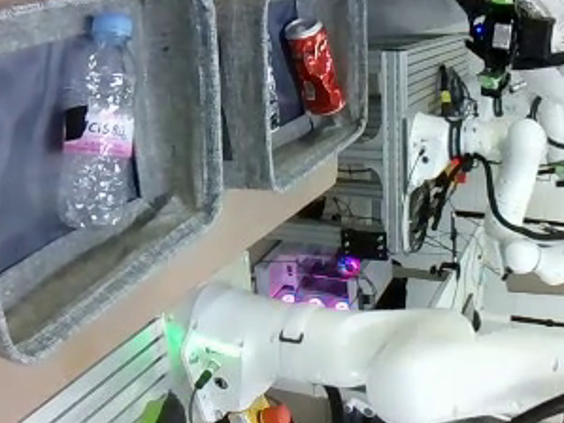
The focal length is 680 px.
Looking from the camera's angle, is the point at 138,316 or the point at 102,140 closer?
the point at 102,140

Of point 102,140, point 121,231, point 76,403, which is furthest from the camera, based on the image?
point 76,403

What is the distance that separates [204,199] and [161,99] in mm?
101

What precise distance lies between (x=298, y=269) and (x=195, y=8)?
2.397 m

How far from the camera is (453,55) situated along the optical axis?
2437mm

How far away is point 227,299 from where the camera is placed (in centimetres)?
99.7

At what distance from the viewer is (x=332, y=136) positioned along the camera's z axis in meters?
0.906

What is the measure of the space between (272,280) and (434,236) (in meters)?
0.753

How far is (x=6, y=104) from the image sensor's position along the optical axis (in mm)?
473

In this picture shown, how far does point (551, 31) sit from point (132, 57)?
0.516 meters

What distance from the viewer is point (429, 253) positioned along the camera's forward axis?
2.416 m

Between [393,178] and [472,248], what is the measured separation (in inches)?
28.74

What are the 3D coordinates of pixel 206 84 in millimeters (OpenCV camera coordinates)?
(-67, -112, 595)

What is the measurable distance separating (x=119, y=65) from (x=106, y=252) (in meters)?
0.157

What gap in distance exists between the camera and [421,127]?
194.4 cm

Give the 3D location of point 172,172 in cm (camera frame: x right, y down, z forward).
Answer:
(-10.3, -3.6, 63.8)

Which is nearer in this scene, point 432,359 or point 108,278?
point 108,278

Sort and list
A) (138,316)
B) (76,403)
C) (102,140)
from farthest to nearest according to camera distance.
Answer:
(76,403) → (138,316) → (102,140)

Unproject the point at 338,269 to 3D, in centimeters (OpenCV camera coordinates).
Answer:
(22.4, 22.9, 270.8)

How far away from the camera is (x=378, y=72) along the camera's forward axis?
1899 millimetres

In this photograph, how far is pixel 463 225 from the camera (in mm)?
2458

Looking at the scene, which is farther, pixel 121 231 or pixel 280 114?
pixel 280 114

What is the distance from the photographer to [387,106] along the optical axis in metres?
1.906
